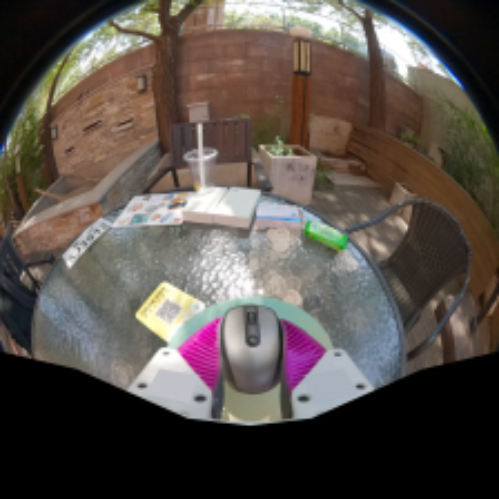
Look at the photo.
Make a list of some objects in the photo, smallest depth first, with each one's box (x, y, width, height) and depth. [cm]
yellow card: [136, 283, 69, 58], 27.2 cm
green bottle: [305, 221, 43, 29], 36.6 cm
white book: [183, 187, 44, 36], 41.3 cm
white book: [212, 187, 49, 42], 41.5 cm
sticker sheet: [114, 192, 80, 35], 46.8 cm
clear plastic cup: [183, 147, 35, 45], 48.4 cm
stone planter: [258, 145, 58, 60], 158.8 cm
stone planter: [390, 183, 27, 40], 172.7 cm

